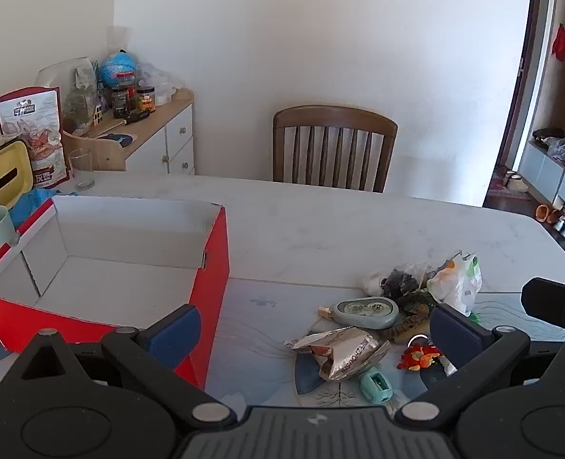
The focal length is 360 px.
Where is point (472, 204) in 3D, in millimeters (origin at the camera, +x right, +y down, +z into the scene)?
(884, -116, 1496)

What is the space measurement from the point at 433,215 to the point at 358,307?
346 millimetres

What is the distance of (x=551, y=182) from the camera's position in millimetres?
2299

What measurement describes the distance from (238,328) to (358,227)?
0.305 m

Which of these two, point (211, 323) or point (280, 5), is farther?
point (280, 5)

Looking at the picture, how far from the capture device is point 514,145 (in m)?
2.742

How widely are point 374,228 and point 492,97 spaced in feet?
3.477

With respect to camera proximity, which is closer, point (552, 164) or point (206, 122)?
point (206, 122)

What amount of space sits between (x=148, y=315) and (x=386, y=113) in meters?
1.189

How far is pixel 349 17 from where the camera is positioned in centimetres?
111.5

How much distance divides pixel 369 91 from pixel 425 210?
750 millimetres

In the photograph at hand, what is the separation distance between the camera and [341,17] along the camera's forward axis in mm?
1115

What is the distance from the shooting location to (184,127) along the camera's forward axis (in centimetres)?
124.1

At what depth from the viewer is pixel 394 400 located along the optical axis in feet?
1.127

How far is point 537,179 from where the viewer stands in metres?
2.498

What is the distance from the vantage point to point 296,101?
1.307 m

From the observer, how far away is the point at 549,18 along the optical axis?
1.996 meters

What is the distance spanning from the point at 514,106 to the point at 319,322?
3.263 meters

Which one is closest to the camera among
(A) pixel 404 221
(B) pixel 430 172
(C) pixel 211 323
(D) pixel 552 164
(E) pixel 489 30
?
(C) pixel 211 323

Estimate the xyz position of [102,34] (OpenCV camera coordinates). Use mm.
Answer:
(-710, -731, 1091)

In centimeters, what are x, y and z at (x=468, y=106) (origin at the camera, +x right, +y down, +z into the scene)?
(75.5, -50.6, 125.6)

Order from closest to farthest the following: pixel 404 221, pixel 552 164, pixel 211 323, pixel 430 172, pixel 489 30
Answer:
pixel 211 323
pixel 404 221
pixel 489 30
pixel 430 172
pixel 552 164
